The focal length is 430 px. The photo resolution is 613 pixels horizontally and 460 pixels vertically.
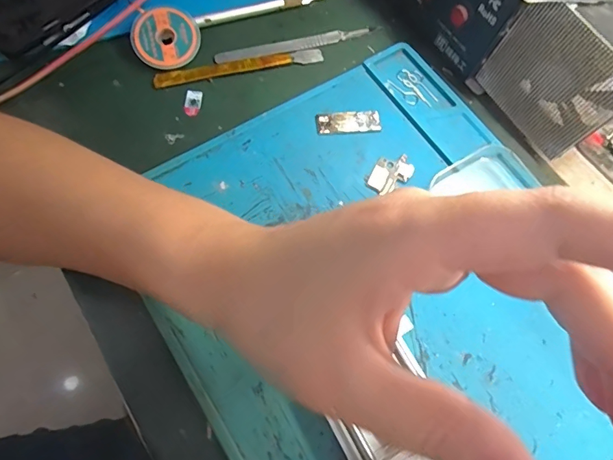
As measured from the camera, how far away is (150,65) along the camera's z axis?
0.285 m

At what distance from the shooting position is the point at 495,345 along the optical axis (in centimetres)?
25.2

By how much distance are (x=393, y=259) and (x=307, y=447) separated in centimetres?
14.7

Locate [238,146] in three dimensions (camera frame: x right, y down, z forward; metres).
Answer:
(-0.044, -0.054, 0.277)

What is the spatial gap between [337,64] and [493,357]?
21.6 cm

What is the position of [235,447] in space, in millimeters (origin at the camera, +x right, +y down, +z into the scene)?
(-36, 108, 221)

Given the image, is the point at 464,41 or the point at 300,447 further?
the point at 464,41

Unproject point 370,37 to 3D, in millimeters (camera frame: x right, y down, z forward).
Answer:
(48, -146, 322)

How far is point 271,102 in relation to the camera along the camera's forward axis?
0.950ft

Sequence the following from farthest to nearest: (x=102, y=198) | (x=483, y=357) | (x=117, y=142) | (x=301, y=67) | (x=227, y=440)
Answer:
(x=301, y=67)
(x=117, y=142)
(x=483, y=357)
(x=227, y=440)
(x=102, y=198)

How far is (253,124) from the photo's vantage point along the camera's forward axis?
0.282 meters

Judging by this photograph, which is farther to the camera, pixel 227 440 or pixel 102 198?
pixel 227 440

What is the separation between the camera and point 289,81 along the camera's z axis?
0.975 feet

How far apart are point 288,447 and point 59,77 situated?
263mm

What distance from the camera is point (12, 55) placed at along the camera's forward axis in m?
0.274

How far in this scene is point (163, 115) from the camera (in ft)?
0.917

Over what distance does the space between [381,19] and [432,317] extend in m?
0.224

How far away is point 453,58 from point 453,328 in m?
0.184

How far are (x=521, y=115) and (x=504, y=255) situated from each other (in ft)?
0.758

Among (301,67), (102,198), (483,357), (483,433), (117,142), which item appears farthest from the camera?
(301,67)

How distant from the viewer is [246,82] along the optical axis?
29.7 centimetres

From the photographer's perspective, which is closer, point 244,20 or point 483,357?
point 483,357

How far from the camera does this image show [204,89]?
11.55 inches
